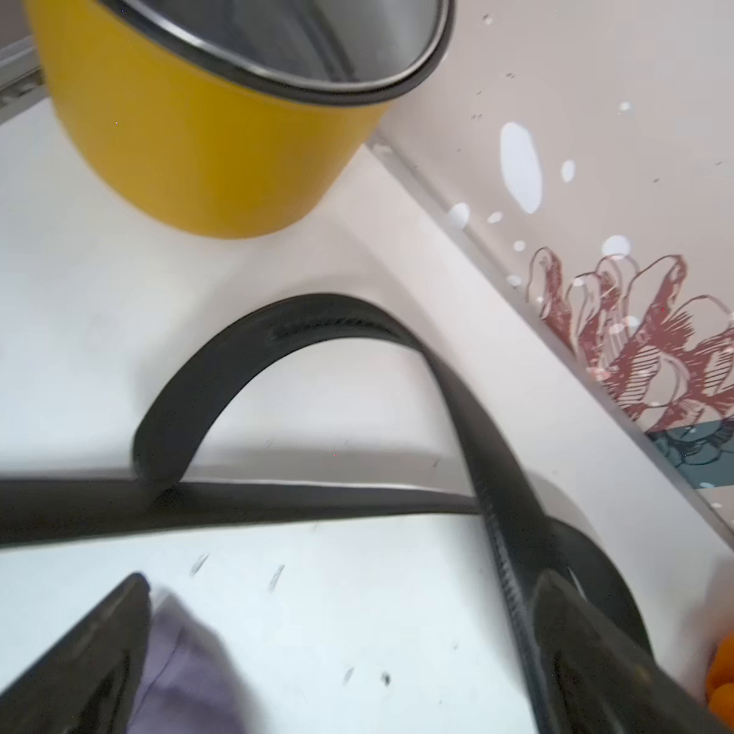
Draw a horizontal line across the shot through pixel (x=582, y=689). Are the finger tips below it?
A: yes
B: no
B

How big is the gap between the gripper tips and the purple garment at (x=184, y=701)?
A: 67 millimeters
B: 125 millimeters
B

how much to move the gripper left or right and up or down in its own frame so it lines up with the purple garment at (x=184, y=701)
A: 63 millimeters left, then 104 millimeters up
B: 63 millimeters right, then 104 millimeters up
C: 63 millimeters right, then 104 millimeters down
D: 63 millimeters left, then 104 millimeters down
D

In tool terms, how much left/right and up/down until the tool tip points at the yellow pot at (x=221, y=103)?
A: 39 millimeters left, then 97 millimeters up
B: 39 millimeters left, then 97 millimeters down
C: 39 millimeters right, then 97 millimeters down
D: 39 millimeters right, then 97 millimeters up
A

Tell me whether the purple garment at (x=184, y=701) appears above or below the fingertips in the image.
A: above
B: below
B

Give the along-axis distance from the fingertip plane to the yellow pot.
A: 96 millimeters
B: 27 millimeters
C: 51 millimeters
A

